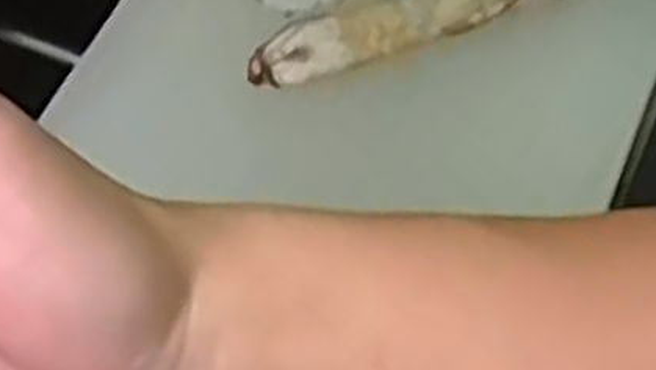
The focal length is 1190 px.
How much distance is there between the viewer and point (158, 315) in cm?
26.7

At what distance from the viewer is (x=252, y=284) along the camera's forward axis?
27.9 cm

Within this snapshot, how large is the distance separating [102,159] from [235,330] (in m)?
0.29

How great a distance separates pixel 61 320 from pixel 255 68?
0.903 ft

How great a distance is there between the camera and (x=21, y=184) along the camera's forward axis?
24.2 centimetres

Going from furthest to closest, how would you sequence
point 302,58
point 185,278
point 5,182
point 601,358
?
point 302,58
point 601,358
point 185,278
point 5,182

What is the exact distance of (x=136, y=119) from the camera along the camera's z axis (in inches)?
21.80

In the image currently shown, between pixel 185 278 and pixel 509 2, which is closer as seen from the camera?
pixel 185 278

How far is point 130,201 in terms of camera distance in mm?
265

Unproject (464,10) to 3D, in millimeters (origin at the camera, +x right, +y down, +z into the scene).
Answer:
(60, -76, 517)

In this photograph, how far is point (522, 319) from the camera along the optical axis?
29.4cm

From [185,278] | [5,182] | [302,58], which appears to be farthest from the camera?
[302,58]

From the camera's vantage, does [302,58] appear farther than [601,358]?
Yes

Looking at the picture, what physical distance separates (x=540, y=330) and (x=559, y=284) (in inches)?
0.48

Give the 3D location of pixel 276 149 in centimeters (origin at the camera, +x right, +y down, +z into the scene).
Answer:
(-2.4, -1.7, 56.4)

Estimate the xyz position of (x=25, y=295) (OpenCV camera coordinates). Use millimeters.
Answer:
(-61, 22, 247)

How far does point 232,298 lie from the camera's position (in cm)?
27.8

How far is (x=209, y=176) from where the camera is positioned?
1.850 ft

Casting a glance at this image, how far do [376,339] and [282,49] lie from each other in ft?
0.80

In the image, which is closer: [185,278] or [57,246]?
[57,246]

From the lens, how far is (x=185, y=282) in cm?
27.0
